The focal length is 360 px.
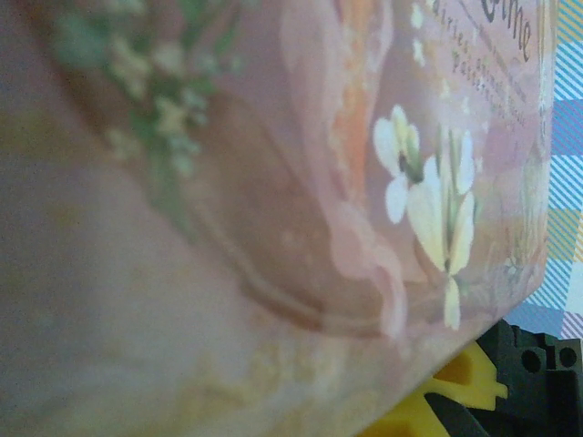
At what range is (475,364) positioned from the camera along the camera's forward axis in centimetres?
9.3

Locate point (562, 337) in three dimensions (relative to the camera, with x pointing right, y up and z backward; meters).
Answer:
(0.475, -0.203, -0.609)

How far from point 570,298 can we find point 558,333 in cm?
6.7

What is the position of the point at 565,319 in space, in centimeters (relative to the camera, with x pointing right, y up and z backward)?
(48.1, -17.2, -61.0)

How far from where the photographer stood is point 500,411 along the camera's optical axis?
95 millimetres

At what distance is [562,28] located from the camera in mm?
565

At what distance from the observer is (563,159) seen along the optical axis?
0.58 meters

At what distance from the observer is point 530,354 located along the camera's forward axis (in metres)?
0.10

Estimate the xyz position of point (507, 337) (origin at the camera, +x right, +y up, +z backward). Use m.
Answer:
(0.064, -0.034, -0.103)

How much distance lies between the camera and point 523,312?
0.65m

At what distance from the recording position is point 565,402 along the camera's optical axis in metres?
0.10

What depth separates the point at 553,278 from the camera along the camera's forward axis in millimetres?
613

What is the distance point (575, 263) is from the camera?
592 millimetres
